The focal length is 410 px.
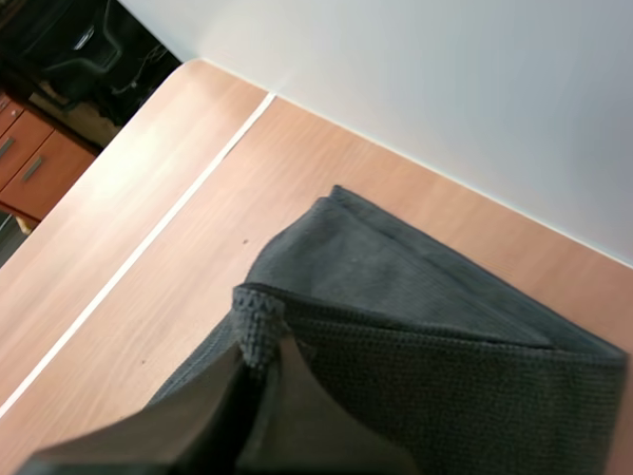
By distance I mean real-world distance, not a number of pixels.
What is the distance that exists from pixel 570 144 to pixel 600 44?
4.6 cm

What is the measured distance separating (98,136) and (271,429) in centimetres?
227.8

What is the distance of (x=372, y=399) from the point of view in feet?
0.446

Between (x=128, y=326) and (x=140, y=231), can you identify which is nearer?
(x=128, y=326)

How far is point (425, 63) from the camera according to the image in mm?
156

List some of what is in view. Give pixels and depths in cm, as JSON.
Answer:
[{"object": "grey towel", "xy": [448, 382], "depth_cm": 15.0}, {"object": "table", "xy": [132, 247], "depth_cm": 39.6}]

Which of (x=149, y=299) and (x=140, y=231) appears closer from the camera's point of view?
(x=149, y=299)

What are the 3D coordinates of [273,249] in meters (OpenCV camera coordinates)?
(-0.030, 0.009, 0.288)

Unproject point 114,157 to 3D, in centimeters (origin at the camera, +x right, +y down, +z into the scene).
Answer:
(-25.4, -10.0, 51.1)

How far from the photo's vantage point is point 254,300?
113 millimetres

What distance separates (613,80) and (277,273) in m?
0.211

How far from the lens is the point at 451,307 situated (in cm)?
21.0

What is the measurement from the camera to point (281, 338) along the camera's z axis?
10.8cm

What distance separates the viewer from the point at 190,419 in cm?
6.5

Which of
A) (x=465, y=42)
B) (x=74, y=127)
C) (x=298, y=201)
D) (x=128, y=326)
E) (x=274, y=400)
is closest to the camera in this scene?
(x=274, y=400)

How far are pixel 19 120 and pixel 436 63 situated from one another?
6.462ft

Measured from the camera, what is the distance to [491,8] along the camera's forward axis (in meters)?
0.110

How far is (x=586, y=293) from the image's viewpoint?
0.184 metres
